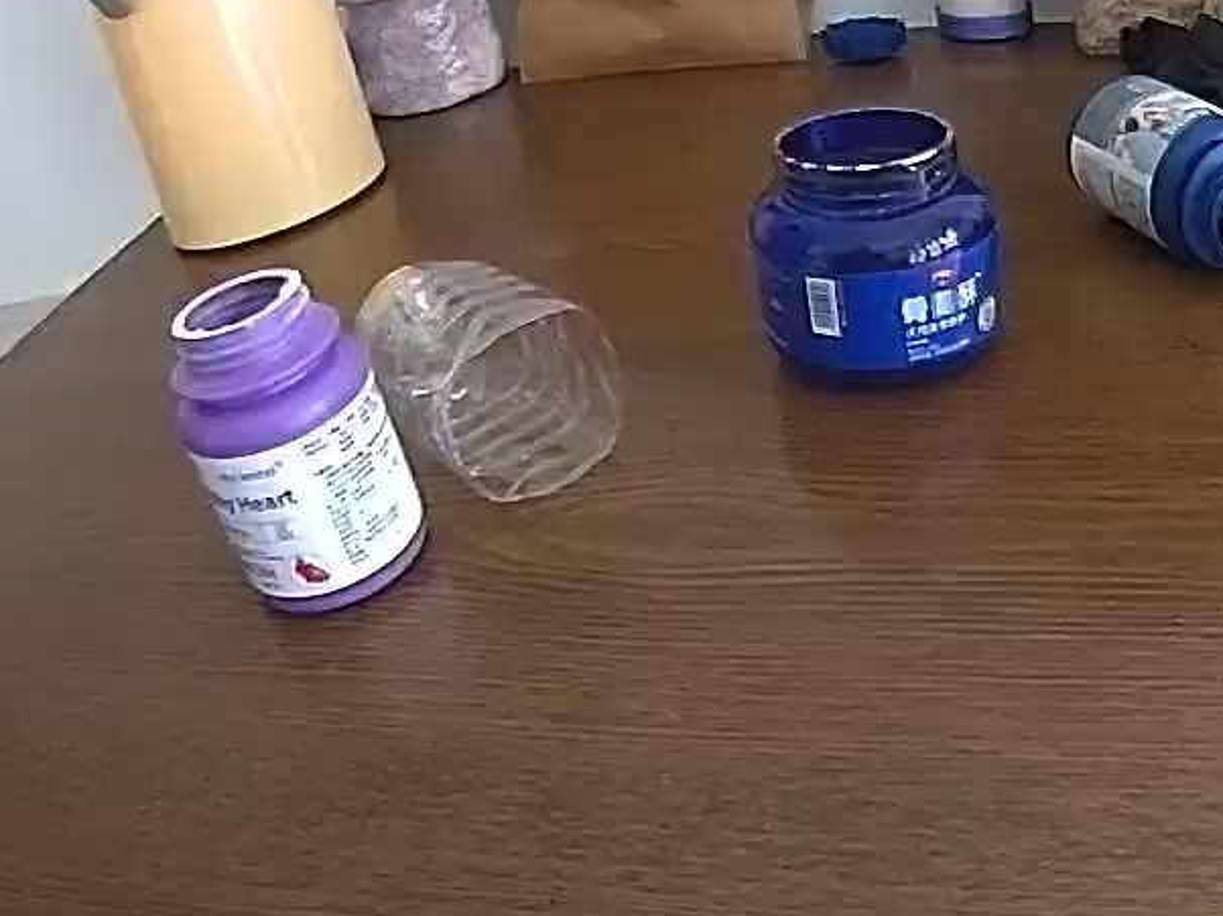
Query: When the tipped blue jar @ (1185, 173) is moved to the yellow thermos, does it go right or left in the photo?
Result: Left.
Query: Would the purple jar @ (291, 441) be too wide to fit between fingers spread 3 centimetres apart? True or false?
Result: True.
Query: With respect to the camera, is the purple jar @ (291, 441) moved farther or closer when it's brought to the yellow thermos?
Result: Farther.
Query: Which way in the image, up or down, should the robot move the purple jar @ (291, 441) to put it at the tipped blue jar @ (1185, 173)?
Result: Up.
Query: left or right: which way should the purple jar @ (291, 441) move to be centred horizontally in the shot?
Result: Right.
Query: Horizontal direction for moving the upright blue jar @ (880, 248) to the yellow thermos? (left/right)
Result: Left.
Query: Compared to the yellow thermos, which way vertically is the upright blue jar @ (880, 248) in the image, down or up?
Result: Down.
